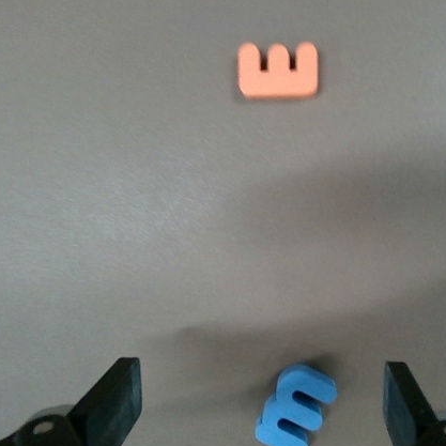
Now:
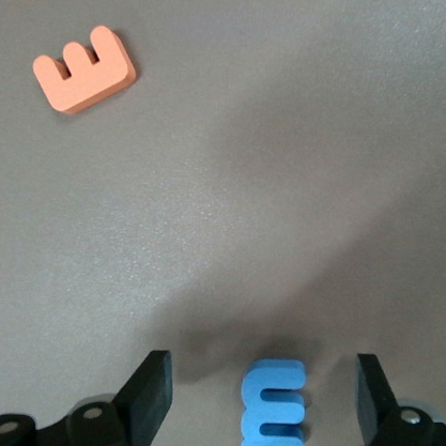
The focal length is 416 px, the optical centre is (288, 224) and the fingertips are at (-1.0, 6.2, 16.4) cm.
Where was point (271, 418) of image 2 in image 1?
[291, 417]
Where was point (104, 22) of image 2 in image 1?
[312, 39]
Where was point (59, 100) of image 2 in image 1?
[247, 83]
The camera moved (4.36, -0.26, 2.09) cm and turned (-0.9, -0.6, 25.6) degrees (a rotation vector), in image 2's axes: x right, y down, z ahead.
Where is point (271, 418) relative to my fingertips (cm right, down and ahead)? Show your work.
Match in image 1: (291, 417)
Lens distortion: small
Without the rotation = (291, 417) rotated by (0.9, 0.6, -25.6) degrees = (376, 389)
Parallax in x = 376 - 271 = 105 px
Pixels from centre = 376 - 288 = 88 px
Depth = (focal length * move right - pixels from centre * move ahead) / parallax = (416 * 4.36 - 88 * 2.09) / 105 = (1813.76 - 183.92) / 105 = 1629.84 / 105 = 15.5 cm
Right of the camera = (x - centre x) * depth / focal length = (271 - 288) * 15.5 / 416 = -0.6 cm
Down from the camera = (y - centre y) * depth / focal length = (418 - 224) * 15.5 / 416 = 7.2 cm
Offset = (right, down, depth) - fingertips = (-0.6, 7.2, 15.5) - (-1.0, 6.2, 16.4) = (0.4, 1.0, -0.9) cm
Is that point where the fingertips would close? yes
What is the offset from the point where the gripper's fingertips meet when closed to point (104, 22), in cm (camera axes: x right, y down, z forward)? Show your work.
Match in image 1: (312, 39)
Lens distortion: small
Without the rotation = (312, 39) rotated by (0.9, 0.6, -25.6) degrees = (232, 38)
Parallax in x = 232 - 104 = 128 px
Pixels from centre = 232 - 288 = -56 px
Depth = (focal length * move right - pixels from centre * move ahead) / parallax = (416 * 4.36 - (-56) * 2.09) / 128 = (1813.76 - (-117.04)) / 128 = 1930.8 / 128 = 15.1 cm
Right of the camera = (x - centre x) * depth / focal length = (104 - 288) * 15.1 / 416 = -6.7 cm
Down from the camera = (y - centre y) * depth / focal length = (22 - 224) * 15.1 / 416 = -7.3 cm
Offset = (right, down, depth) - fingertips = (-6.7, -7.3, 15.1) - (-1.0, 6.2, 16.4) = (-5.7, -13.5, -1.3) cm
Is that point where the fingertips would close? no
